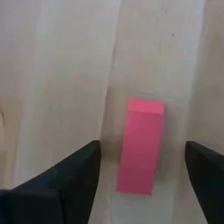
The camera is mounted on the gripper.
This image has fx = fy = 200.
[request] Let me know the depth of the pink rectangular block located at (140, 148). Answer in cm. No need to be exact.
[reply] Approx. 10 cm
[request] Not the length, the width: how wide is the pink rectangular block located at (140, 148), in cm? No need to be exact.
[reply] Approx. 2 cm
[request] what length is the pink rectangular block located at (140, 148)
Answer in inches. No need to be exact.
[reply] Approx. 2 in
